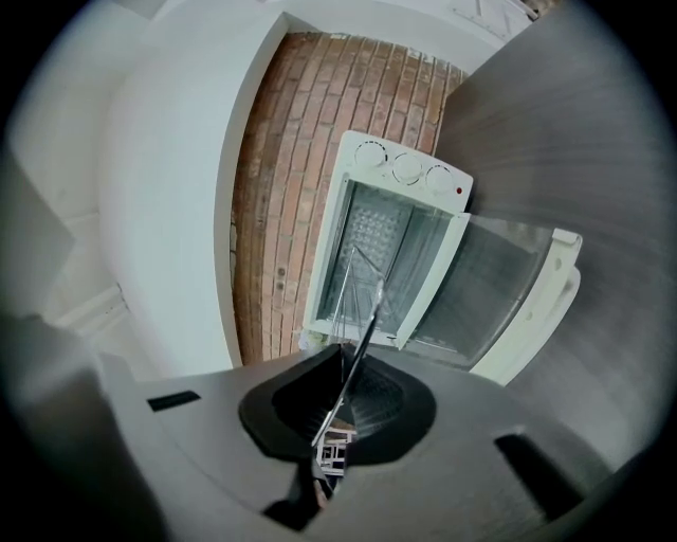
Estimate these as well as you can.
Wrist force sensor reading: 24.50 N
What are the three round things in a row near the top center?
White control knobs
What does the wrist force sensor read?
The wrist force sensor reads 24.50 N.
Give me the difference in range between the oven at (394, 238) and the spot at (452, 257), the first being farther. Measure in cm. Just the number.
27.2
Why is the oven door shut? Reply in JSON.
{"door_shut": false, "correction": "The oven door is open, not shut."}
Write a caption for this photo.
A robot gripper faces a small white toaster oven beside a brick surface.
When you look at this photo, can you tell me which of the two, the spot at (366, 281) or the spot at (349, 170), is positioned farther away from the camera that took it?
spot at (366, 281)
